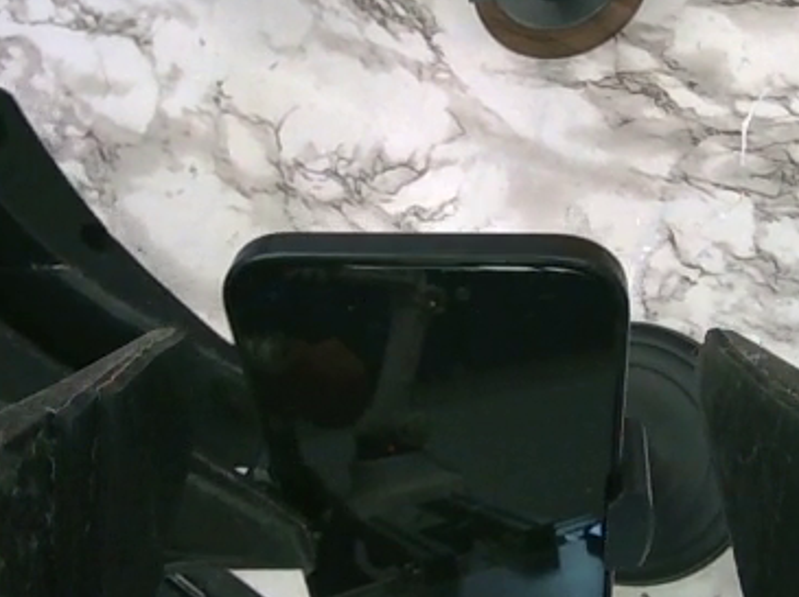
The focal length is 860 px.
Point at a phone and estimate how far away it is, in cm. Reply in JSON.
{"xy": [438, 375], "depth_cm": 15.5}
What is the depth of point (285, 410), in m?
0.164
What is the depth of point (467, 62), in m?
0.456
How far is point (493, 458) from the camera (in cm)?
16.6
